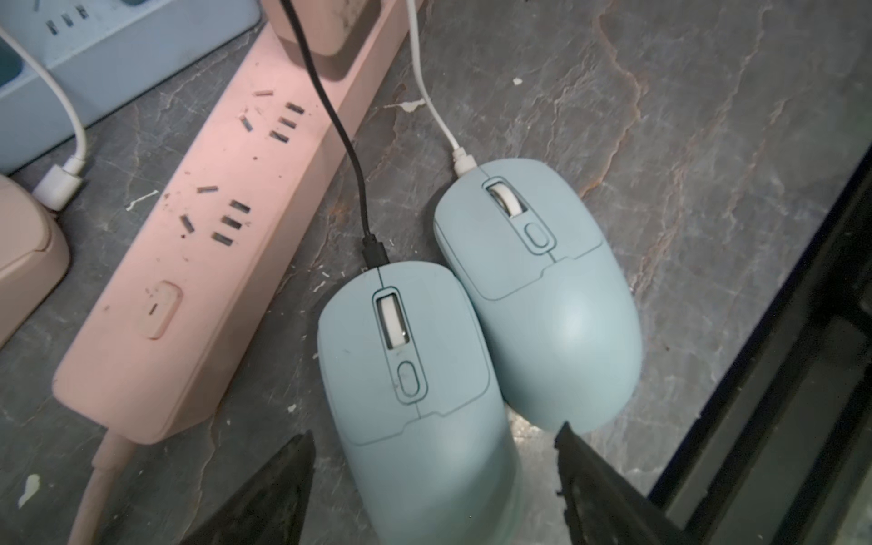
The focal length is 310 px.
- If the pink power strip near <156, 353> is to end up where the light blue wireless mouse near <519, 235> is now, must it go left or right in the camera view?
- right
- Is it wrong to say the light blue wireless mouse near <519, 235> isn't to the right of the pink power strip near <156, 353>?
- yes
